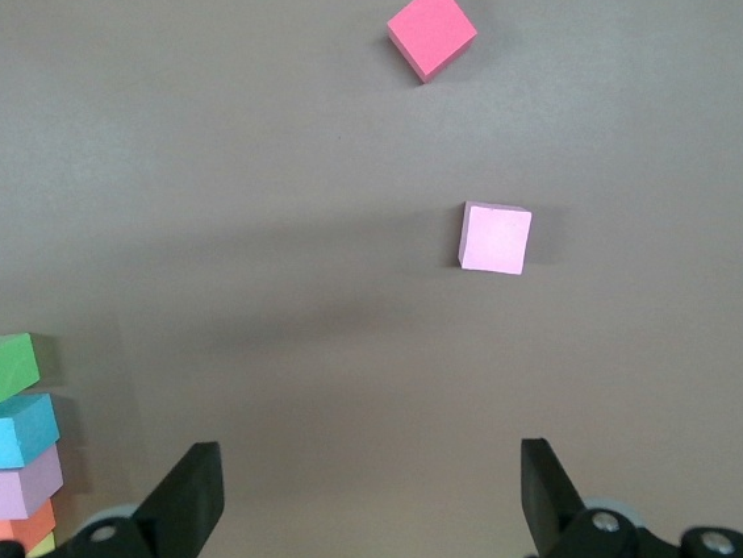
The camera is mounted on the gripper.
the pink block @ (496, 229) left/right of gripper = right
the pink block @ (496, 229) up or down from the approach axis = up
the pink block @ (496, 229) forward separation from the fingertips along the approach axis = 33.6 centimetres
